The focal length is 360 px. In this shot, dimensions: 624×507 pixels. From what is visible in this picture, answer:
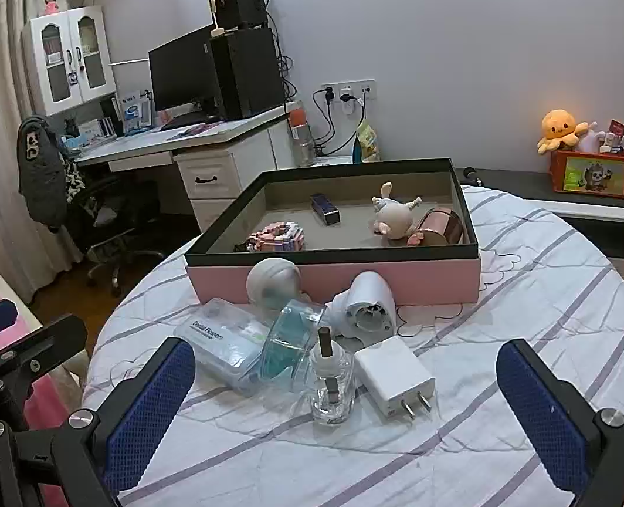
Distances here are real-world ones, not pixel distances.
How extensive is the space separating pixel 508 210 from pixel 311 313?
0.308m

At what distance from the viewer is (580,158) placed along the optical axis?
958 millimetres

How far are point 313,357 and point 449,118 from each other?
1370 mm

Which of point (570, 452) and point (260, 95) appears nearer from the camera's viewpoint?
point (570, 452)

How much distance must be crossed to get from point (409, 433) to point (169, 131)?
69.95 inches

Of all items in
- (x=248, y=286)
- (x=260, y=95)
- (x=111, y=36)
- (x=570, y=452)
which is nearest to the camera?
(x=570, y=452)

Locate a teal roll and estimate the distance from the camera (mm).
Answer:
(292, 340), 257 mm

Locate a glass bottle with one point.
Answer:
[330, 384]

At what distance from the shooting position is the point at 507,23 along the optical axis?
1.001 metres

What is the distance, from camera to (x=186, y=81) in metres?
1.604

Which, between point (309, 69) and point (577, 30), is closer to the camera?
point (577, 30)

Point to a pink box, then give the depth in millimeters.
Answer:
(433,282), 296 millimeters

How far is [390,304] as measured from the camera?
27.7 centimetres

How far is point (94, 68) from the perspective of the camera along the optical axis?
6.332 feet

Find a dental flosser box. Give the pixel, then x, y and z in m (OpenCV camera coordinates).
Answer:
(224,342), at (-0.068, 0.069, 0.270)

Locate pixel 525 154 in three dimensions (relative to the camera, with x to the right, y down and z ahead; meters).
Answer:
(0.855, -0.396, 1.234)

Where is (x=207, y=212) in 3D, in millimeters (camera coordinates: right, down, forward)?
(-433, -167, 1444)

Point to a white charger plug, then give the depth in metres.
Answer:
[394, 378], 0.227 metres

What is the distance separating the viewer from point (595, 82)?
939 mm

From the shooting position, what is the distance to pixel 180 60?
1.558 m

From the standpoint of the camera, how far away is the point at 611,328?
0.219 meters

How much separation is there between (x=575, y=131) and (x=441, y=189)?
931 millimetres
